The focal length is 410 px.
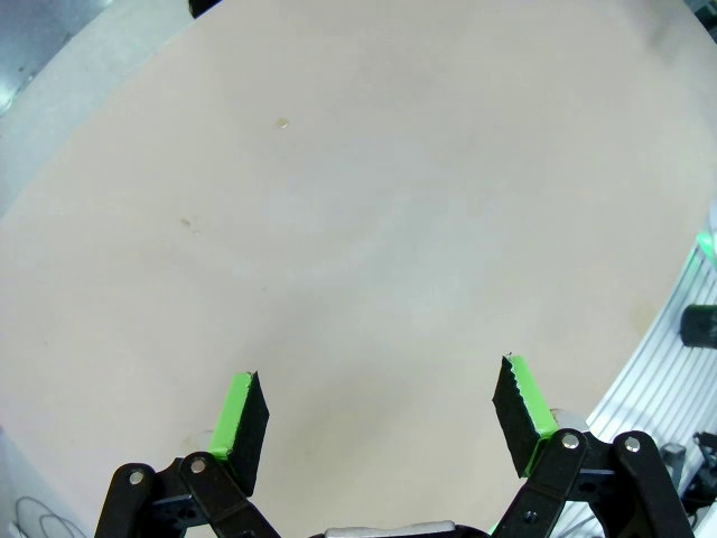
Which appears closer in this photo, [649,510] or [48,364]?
[649,510]

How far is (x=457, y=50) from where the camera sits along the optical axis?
0.386m

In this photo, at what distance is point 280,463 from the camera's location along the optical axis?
343mm

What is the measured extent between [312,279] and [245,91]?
0.196 metres

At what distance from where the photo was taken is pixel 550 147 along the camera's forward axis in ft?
1.286

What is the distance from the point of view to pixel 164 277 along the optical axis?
0.342 meters

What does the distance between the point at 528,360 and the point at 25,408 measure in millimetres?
535

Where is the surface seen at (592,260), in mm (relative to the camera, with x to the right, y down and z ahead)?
(253, -16, 390)

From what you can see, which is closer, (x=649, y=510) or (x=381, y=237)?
(x=649, y=510)

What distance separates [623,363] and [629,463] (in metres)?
0.398

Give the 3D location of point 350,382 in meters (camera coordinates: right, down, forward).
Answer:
(-0.007, 0.096, 0.355)

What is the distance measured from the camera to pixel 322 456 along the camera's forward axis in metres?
0.348

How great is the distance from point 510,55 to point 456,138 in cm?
13.9

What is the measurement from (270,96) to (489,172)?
0.744ft

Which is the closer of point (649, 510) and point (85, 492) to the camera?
point (649, 510)

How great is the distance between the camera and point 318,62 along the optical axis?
1.209ft

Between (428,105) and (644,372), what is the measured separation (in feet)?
1.845

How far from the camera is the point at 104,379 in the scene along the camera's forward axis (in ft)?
1.079

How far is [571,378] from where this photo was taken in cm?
38.0

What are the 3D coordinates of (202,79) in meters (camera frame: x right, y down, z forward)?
(-0.157, -0.197, 0.355)

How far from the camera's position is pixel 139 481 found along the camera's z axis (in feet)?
0.271
